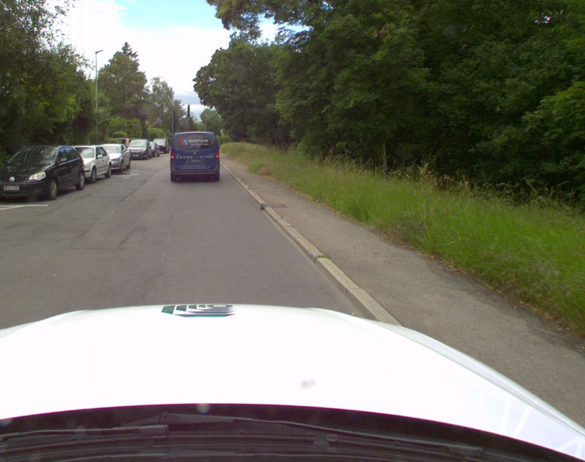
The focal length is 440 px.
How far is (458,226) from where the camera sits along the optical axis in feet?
18.3

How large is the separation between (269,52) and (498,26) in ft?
65.4

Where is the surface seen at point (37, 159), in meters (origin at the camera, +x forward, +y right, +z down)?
(11.97, -7.78, -1.98)

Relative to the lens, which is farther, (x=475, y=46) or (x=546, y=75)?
(x=475, y=46)

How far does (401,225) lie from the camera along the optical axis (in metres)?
6.68

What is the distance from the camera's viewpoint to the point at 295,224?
25.7 ft

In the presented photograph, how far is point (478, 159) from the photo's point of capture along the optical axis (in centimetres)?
1982

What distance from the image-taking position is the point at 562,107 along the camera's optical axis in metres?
11.7

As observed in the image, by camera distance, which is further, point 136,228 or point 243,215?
point 243,215

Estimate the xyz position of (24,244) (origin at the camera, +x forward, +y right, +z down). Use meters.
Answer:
(5.93, -3.94, 0.29)

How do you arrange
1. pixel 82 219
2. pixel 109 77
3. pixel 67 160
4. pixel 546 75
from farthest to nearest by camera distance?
pixel 109 77
pixel 546 75
pixel 67 160
pixel 82 219

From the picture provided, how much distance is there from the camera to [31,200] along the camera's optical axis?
33.2 ft

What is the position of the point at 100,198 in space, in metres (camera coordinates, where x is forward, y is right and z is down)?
(10.77, -5.01, -0.72)

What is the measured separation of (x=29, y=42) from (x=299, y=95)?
37.6 ft

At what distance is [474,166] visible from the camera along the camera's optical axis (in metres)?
20.2

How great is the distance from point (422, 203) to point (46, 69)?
1603 cm

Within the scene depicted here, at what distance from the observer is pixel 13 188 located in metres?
9.78

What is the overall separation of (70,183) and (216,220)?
6.22m

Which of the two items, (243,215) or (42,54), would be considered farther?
(42,54)

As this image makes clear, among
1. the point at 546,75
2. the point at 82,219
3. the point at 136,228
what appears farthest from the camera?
the point at 546,75

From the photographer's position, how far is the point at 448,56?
1927 cm

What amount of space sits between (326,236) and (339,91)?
11.8 meters

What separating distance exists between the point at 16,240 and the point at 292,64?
1634 centimetres
